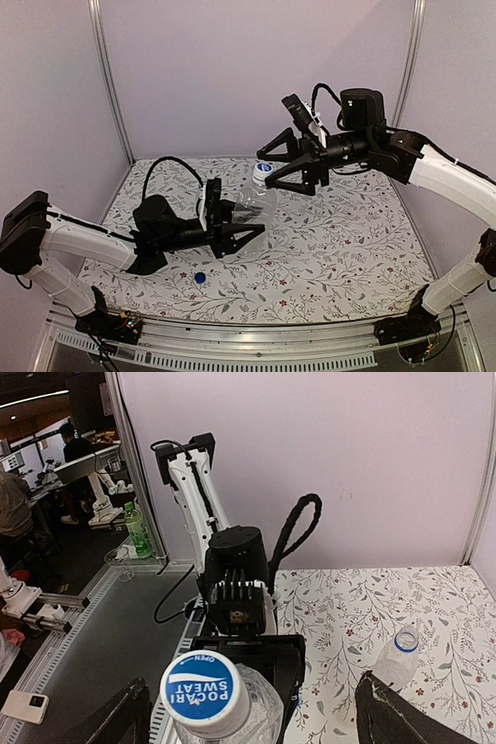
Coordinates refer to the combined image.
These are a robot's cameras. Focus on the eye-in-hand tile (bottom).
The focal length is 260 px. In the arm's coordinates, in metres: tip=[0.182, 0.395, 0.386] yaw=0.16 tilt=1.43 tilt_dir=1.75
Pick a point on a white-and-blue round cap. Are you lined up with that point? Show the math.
White-and-blue round cap: at (205, 693)
Spot straight below the gripper: (252, 691)
Offset right in the picture ≈ -0.014 m
Offset up in the picture ≈ -0.009 m
Picture right, in the arm's axes = (cos(yaw), sin(yaw)) = (cos(0.16), sin(0.16)) = (0.987, 0.159)
Picture up, in the arm's axes = (-sin(yaw), cos(yaw)) = (-0.159, 0.987)
Move = offset right × picture right + offset up × picture up = -0.014 × (0.987, 0.159) + (-0.009) × (-0.159, 0.987) = (-0.012, -0.011) m
Target = tip + move = (0.182, 0.395) + (-0.012, -0.011) = (0.170, 0.384) m
Length of the move = √((-0.012)² + (-0.011)²) = 0.016 m
Lined up (within 0.02 m)? 0.016 < 0.02, so yes
